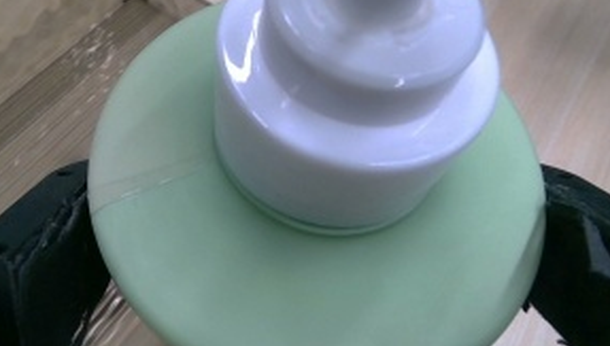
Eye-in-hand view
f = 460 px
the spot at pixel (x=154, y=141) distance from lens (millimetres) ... 78
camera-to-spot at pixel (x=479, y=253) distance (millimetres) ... 78
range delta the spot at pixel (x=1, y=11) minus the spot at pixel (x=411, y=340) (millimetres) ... 168
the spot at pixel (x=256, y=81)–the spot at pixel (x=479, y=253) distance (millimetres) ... 47
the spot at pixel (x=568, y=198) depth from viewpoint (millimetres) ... 83
